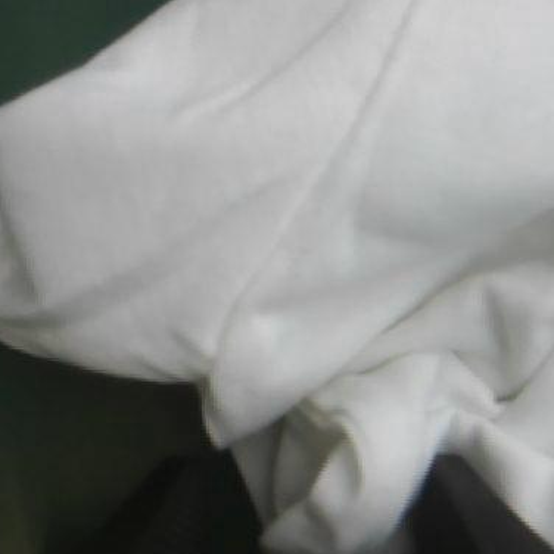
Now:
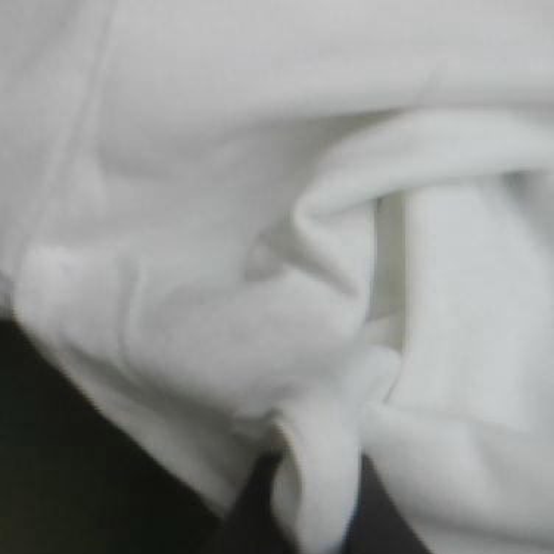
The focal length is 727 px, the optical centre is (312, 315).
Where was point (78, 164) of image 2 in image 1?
[333, 213]
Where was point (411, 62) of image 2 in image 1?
out of view
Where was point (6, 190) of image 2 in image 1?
[224, 242]
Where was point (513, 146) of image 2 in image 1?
out of view
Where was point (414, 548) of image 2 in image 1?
on the gripper
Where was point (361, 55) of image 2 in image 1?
out of view
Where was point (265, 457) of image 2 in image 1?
on the gripper
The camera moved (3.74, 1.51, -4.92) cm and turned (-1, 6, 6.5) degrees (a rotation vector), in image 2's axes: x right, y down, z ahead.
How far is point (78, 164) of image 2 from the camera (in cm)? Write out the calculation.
In image 1: (333, 213)
Lens distortion: small
Without the rotation = (333, 213) rotated by (1, -6, -6.5) degrees = (244, 202)
Disparity in x = 244 - 78 = 166 px
Pixels from centre = 244 - 312 = -68 px
Depth = (focal length × move right - pixels from centre × move ahead) / disparity = (727 × 3.74 - (-68) × (-4.92)) / 166 = (2718.98 - 334.56) / 166 = 2384.42 / 166 = 14.4 cm
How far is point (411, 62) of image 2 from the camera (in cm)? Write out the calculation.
In image 1: out of view, so can't triangulate
Depth by eye ≈ 14.5 cm
